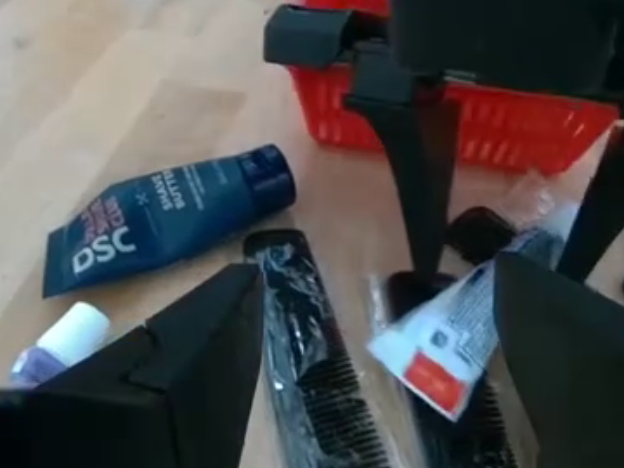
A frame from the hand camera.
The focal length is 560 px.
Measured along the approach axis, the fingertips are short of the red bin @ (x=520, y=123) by 0.14 meters.
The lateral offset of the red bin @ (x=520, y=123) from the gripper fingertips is 0.08 meters to the right.
